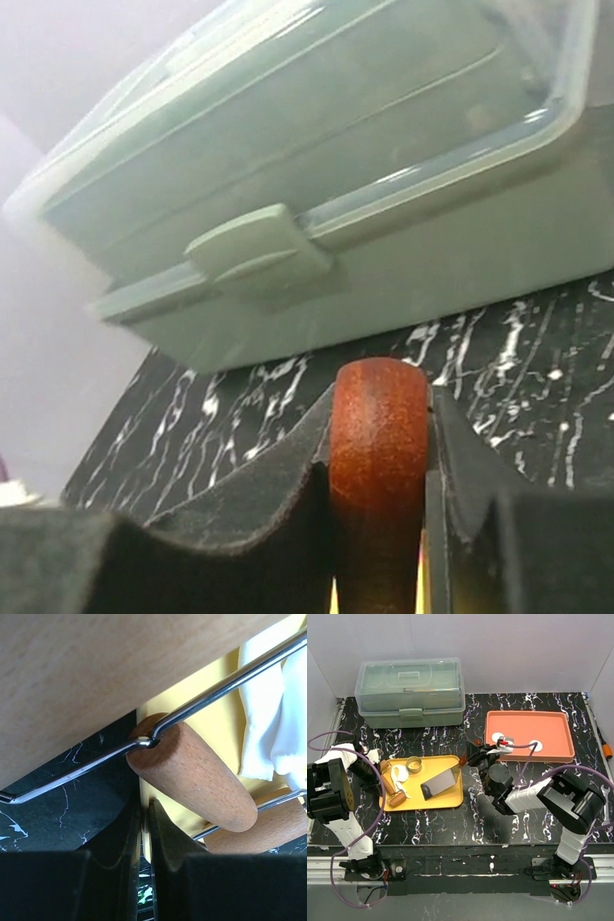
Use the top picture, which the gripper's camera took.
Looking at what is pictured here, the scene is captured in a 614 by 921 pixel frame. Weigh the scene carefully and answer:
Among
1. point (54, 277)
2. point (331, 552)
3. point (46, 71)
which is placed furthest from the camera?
point (54, 277)

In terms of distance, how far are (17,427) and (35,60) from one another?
362 mm

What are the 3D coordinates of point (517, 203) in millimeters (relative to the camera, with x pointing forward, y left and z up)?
(335, -111, 55)

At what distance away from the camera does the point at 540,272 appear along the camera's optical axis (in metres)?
0.375

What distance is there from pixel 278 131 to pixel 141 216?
0.482 ft

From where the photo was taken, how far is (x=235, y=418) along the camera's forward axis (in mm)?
538

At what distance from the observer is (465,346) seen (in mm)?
411

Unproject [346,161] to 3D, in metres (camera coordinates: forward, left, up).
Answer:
(0.376, -0.024, 0.082)

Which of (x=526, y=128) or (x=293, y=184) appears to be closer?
(x=526, y=128)

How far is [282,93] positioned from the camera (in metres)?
0.366

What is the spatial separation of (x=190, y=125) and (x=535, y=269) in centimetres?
22.2

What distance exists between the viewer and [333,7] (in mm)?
320

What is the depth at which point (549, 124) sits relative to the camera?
0.977ft

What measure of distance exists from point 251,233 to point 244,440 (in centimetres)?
18.0

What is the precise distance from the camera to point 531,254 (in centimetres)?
36.4

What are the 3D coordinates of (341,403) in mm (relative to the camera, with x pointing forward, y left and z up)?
(100, -5, -15)

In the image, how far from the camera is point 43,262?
0.763 metres

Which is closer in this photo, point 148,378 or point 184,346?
point 184,346

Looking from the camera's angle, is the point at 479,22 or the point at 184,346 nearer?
the point at 479,22

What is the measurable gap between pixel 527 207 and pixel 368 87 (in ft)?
0.339

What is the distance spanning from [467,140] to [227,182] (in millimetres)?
162

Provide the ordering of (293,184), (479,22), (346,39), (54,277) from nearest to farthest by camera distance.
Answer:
1. (479,22)
2. (346,39)
3. (293,184)
4. (54,277)

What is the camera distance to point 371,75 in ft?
1.094
